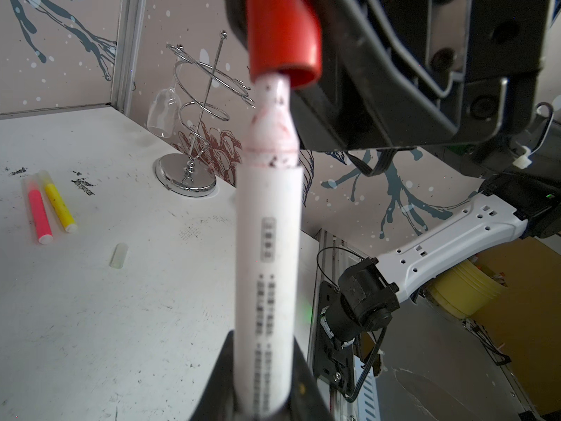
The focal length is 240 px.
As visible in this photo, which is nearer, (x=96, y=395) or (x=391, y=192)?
(x=96, y=395)

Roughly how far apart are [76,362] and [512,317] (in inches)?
39.32

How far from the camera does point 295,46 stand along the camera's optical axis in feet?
0.151

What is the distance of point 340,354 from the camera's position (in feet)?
1.379

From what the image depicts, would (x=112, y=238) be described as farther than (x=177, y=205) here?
No

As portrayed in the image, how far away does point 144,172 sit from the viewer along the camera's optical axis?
1.692 ft

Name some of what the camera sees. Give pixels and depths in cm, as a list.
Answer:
- loose translucent cap (119, 255): 34.6 cm
- yellow pen (59, 204): 33.8 cm
- red pen cap (282, 39): 4.6 cm
- pink pen (39, 211): 31.6 cm
- white pen (267, 237): 5.0 cm

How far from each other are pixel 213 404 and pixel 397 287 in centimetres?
38.4

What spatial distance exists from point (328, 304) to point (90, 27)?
81.4 cm

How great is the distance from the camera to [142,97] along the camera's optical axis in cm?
68.6

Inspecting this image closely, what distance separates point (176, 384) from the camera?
0.277 m

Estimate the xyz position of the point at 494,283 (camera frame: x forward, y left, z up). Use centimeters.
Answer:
(63.5, -52.1, -16.8)

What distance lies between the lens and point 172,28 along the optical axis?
58.1cm

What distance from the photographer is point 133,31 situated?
596 millimetres

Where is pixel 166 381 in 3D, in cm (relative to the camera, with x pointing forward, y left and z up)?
(27.4, 13.7, -19.2)

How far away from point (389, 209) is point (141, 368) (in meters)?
0.639

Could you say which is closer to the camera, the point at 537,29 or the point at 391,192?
the point at 537,29

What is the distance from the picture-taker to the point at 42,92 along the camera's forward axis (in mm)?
493
